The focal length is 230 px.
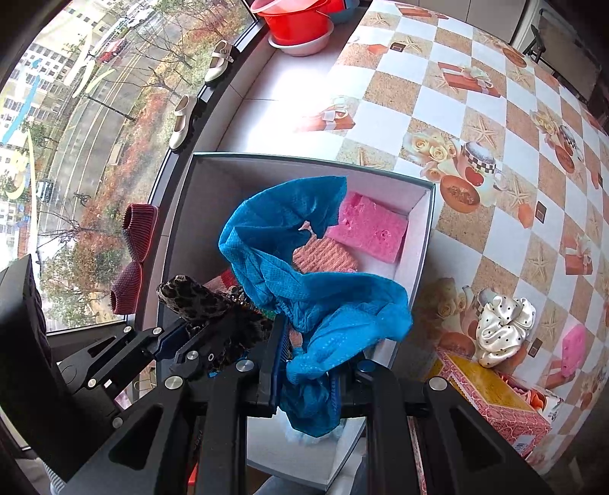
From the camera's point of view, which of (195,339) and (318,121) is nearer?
(195,339)

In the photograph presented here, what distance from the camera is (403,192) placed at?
0.17m

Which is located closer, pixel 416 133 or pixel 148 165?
pixel 416 133

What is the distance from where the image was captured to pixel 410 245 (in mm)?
182

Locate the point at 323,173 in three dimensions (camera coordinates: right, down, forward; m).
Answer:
(0.013, -0.069, 0.176)

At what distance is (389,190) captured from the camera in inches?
6.95

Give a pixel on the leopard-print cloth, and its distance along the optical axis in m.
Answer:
(201,300), 0.127 m

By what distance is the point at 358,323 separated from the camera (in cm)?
8.6

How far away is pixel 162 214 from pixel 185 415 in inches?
37.83

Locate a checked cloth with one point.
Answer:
(495, 114)

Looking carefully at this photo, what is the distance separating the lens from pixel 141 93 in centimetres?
210.5

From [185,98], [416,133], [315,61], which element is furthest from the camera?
[315,61]

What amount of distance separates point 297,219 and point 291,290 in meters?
0.03

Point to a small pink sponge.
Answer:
(573, 342)

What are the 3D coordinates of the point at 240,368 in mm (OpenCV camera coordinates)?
(-25, 40, 78)

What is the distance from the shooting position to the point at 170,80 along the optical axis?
6.341 ft

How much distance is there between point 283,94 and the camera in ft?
2.88

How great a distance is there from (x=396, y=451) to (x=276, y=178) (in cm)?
22.7

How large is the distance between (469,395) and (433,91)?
0.34 meters

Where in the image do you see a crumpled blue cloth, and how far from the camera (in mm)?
(304, 279), 99 mm

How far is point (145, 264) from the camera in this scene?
81.0cm

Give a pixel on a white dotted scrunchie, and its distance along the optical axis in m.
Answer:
[502,324], 0.169 m
